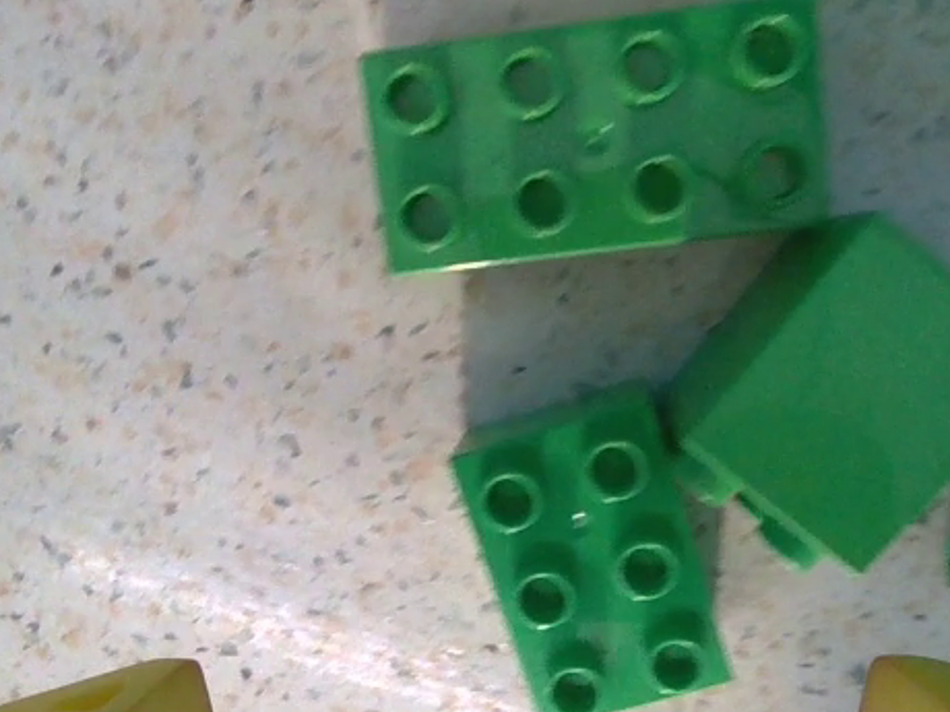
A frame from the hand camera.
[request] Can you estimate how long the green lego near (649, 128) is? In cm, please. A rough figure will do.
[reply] about 6cm
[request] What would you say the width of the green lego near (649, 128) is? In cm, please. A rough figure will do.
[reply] about 3cm
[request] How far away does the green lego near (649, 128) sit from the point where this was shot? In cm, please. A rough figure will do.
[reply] about 11cm
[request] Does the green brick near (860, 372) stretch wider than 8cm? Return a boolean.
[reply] false
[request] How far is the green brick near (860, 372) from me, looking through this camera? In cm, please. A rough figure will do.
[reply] about 10cm
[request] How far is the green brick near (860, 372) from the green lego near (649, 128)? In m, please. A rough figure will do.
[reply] about 0.04m
